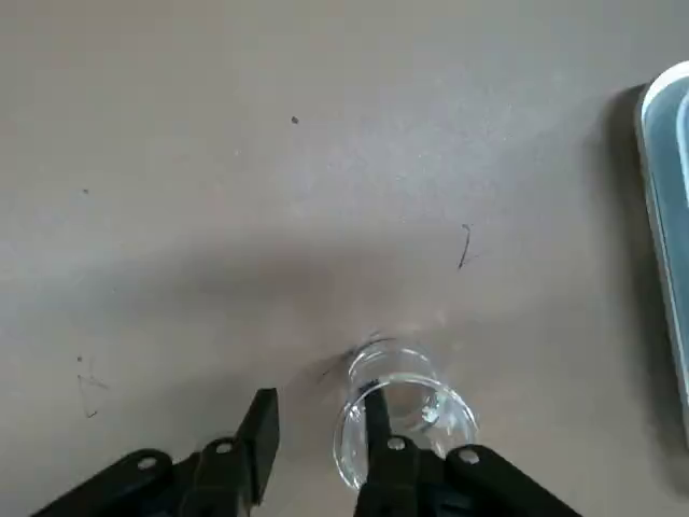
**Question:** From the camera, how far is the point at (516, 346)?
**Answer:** The point at (516, 346) sits about 7.8 inches away.

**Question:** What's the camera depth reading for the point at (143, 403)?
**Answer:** The point at (143, 403) sits about 8.0 inches away.

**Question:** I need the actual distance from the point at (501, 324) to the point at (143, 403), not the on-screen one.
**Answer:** Close to 7.0 inches.

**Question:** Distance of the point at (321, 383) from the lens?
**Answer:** Looks like 7.9 inches.

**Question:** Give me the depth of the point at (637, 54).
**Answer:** About 7.2 inches from the camera.

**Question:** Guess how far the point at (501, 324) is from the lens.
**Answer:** The camera is 7.8 inches from the point at (501, 324).

